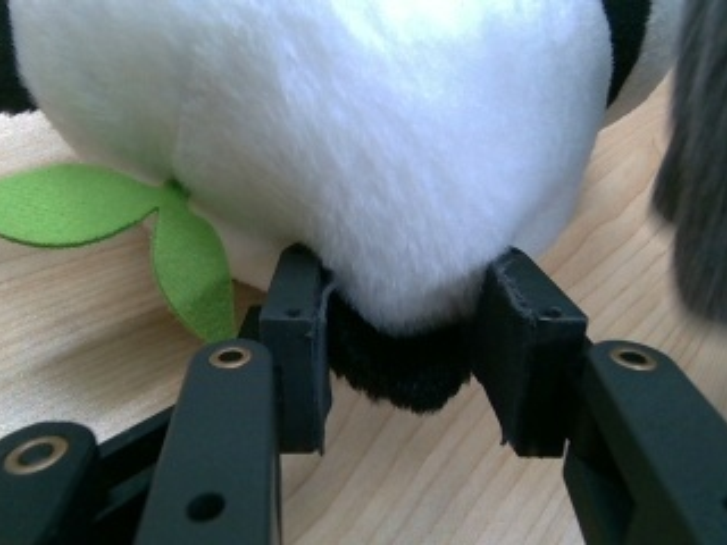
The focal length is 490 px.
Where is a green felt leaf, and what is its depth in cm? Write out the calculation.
Pixel: (191, 266)
Edge pixels: (155, 272), (223, 255)
Size in pixels = √((223 - 155)² + (272 - 255)²) = 70 px
True size ≈ 1.5 cm
Depth = focal length × true size / size in pixels = 490 × 1.5 / 70 = 10.5 cm
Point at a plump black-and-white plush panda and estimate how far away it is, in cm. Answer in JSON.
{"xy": [371, 130], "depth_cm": 9.0}
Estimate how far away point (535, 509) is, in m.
0.147
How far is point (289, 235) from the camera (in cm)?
9.6
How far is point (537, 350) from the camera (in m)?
0.075
